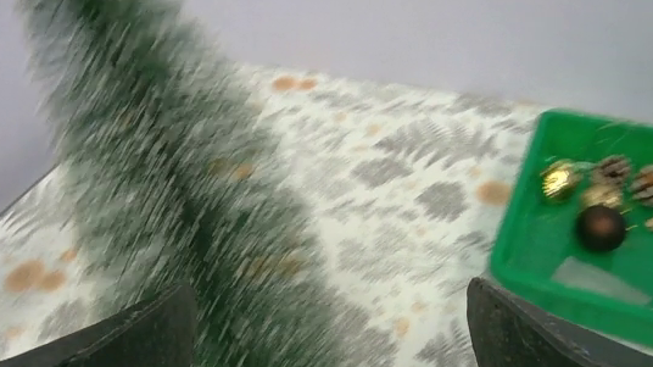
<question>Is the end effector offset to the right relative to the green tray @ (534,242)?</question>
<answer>no</answer>
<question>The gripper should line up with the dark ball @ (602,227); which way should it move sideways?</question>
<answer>right</answer>
